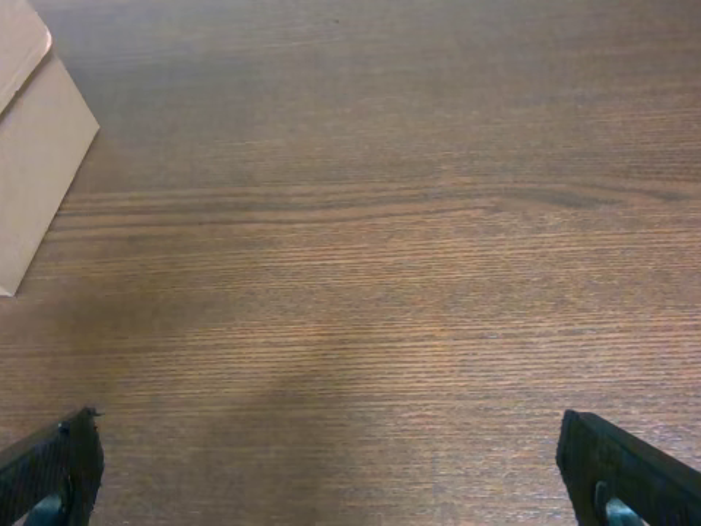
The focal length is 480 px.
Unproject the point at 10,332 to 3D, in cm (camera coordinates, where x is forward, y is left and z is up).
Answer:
(22.8, 16.9, -3.4)

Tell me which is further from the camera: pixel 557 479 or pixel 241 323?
pixel 241 323

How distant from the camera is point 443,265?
0.24 metres

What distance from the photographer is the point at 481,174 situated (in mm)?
273

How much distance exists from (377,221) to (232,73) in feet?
0.57

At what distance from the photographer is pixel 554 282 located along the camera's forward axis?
23.0 cm

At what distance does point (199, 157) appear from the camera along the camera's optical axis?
29.3 centimetres

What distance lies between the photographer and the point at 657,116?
0.961 ft

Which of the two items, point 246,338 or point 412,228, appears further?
point 412,228

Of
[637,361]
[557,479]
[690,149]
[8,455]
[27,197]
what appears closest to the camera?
[8,455]

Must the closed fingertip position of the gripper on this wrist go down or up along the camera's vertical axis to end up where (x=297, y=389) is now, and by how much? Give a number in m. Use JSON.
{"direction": "down", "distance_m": 0.020}

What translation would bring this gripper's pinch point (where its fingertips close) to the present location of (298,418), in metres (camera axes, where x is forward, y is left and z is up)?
(0.104, 0.018, -0.031)

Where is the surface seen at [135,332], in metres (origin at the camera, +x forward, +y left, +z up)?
(0.225, 0.104, -0.033)

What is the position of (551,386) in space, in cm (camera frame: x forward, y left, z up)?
(20.1, -8.4, -5.2)

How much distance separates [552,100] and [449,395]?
0.21 metres

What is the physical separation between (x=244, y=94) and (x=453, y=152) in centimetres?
15.1

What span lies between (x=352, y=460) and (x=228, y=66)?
11.43 inches

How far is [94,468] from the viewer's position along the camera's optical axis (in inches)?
3.57

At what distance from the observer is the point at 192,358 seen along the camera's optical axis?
0.22 meters

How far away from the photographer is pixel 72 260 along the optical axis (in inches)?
9.90

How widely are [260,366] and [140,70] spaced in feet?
0.86

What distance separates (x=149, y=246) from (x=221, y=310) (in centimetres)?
6.2

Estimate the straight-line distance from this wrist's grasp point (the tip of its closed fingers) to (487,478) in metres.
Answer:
0.11

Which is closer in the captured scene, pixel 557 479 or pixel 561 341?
pixel 557 479

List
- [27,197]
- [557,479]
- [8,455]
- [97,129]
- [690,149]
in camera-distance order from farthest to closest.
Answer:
[97,129], [690,149], [27,197], [557,479], [8,455]

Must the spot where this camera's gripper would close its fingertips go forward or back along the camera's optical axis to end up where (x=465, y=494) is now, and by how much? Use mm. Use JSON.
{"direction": "forward", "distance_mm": 84}

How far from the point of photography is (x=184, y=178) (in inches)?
11.12
